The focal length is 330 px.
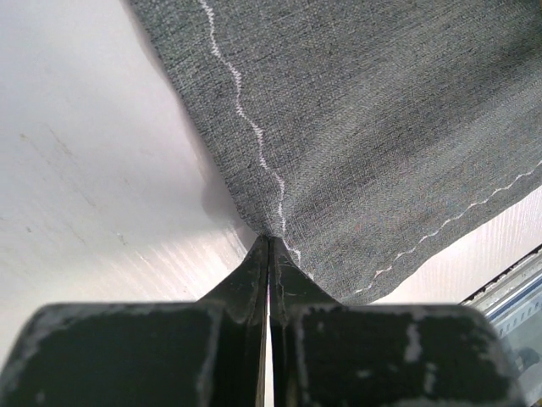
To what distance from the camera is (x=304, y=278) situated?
9.5 centimetres

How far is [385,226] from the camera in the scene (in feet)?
0.665

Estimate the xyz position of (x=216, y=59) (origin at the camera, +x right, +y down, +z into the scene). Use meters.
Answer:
(-0.021, -0.052, 0.118)

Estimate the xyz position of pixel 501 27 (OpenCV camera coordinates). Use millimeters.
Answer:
(116, -90, 166)

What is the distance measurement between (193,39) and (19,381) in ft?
0.360

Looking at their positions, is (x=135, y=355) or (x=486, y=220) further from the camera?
(x=486, y=220)

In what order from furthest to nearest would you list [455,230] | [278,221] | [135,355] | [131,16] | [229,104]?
[455,230] → [278,221] → [229,104] → [131,16] → [135,355]

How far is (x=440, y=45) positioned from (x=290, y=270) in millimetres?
133

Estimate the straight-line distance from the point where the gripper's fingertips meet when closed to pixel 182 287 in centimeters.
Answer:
5.0

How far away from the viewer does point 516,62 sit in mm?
180

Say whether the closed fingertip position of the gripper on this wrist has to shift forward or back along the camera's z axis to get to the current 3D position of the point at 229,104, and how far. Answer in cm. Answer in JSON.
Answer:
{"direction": "back", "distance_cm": 2.2}

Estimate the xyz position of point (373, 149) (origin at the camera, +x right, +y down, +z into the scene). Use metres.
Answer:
(0.051, -0.028, 0.167)

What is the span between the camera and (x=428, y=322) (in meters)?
0.033

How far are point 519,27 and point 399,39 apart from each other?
0.080 metres

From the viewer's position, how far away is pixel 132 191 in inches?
5.10

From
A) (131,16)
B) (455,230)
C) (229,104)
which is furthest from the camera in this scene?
(455,230)

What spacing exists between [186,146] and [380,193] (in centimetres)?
11.0

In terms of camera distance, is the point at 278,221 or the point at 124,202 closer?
the point at 124,202

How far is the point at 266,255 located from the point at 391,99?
9.7 cm

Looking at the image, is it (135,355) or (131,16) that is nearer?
(135,355)

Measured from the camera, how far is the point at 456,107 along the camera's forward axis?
17.7 centimetres

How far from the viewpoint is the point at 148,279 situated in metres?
0.152

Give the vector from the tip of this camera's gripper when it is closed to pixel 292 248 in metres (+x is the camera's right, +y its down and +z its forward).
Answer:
(0.012, 0.005, 0.026)

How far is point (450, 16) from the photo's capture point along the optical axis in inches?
5.92

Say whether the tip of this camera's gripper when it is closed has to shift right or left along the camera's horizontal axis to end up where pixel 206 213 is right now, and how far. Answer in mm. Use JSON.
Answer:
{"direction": "left", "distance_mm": 28}

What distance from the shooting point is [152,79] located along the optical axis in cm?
11.4

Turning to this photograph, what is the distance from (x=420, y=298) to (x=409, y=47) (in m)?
0.200
